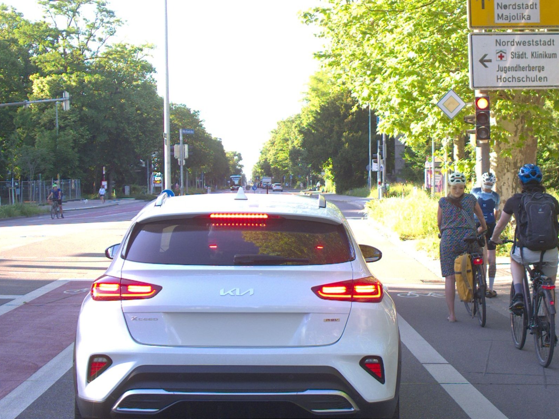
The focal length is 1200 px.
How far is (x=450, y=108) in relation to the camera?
73.3 ft

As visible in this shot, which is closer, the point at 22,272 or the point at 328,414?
the point at 328,414

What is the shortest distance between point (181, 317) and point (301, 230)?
870mm

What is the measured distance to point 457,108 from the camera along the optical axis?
22.3m

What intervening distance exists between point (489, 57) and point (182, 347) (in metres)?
16.9

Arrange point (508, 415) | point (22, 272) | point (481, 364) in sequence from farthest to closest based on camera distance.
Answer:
point (22, 272) → point (481, 364) → point (508, 415)

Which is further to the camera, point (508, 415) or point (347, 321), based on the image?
point (508, 415)

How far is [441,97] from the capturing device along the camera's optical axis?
24.5 m

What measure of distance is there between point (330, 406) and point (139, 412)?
38.6 inches

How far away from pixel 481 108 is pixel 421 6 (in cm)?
563

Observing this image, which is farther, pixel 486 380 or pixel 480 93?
pixel 480 93

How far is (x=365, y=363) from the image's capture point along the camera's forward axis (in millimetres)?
6165

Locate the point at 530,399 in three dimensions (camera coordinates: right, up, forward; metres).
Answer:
(1.86, -1.40, 8.85)

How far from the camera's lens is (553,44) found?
22.2 meters

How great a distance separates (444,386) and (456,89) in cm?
1544

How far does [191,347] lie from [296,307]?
570 mm

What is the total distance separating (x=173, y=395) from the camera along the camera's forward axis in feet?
20.1

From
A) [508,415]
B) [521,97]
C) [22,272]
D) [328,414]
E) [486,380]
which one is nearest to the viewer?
[328,414]

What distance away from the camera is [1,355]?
11.0 m

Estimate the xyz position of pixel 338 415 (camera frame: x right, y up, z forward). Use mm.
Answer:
(301, -1044, 6112)

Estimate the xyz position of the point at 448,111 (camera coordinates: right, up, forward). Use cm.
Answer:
(323, 186, 2292)

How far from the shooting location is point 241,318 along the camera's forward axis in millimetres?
6075

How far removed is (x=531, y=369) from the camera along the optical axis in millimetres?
10295
